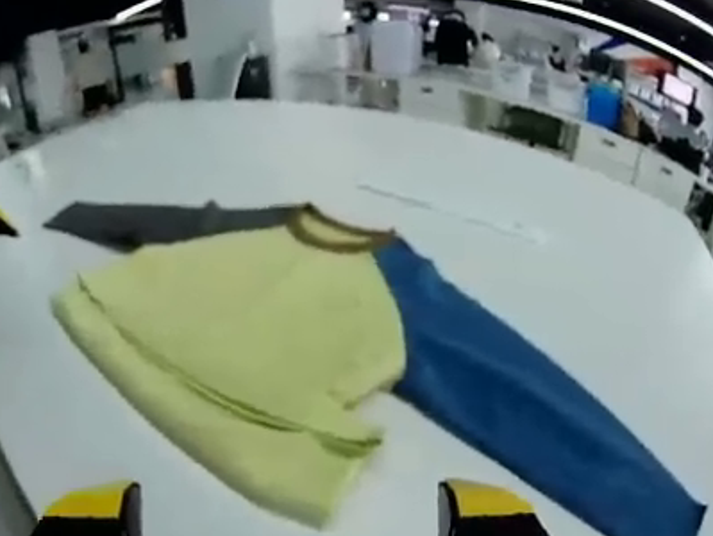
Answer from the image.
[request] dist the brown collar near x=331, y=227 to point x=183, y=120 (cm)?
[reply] 95.0 cm
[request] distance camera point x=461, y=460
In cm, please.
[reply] 22.8 cm
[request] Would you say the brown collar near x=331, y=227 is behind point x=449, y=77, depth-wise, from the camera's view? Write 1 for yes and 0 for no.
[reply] 0
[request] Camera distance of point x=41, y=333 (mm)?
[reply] 291 mm
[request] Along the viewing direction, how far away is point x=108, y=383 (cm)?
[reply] 25.4 cm
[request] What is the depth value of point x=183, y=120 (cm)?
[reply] 111.2 cm
